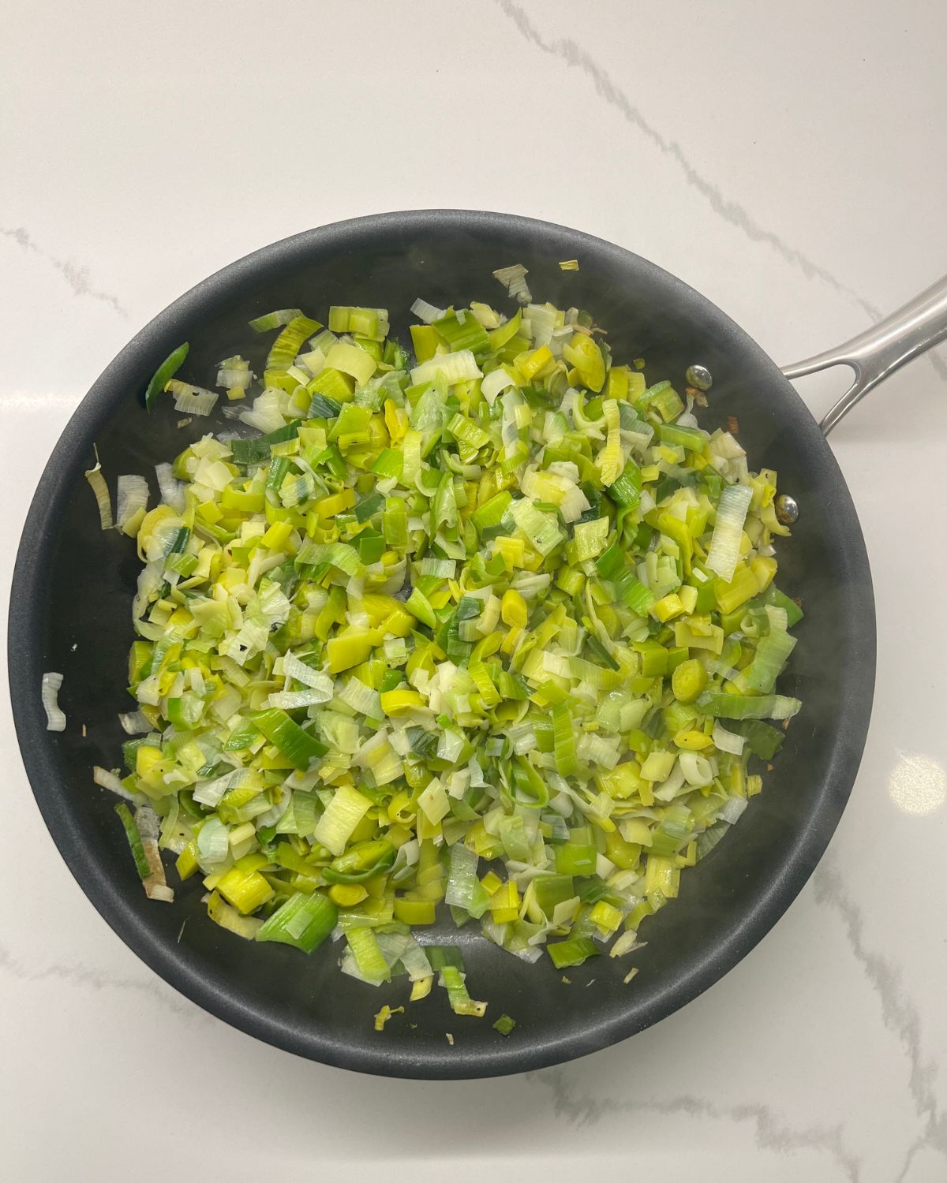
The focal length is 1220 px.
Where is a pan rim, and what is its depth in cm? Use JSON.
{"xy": [108, 884], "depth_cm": 40.1}
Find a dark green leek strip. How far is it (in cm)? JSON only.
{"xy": [747, 707], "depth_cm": 43.5}
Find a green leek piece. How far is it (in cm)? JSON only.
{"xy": [301, 922], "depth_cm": 42.5}
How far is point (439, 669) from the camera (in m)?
0.421
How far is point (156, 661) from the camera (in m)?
0.434
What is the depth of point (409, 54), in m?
0.485
